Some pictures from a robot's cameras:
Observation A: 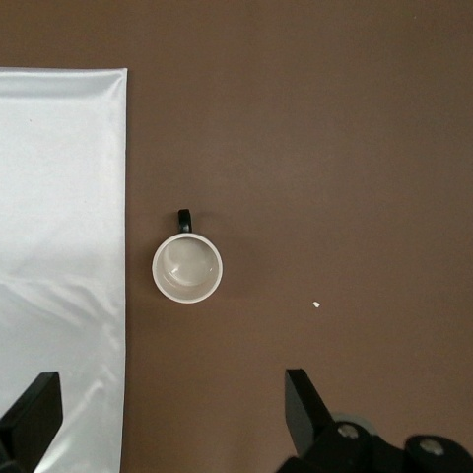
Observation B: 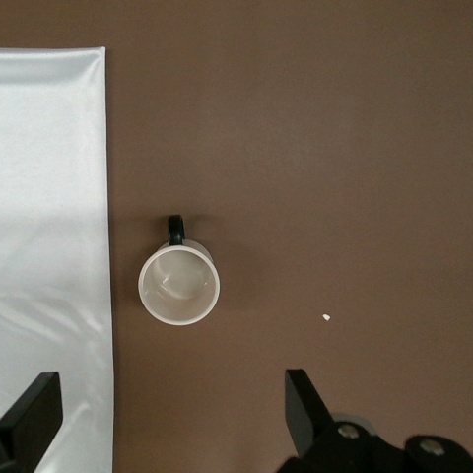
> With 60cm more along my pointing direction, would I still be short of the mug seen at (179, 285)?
No
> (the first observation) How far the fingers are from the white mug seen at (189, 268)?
About 44.2cm
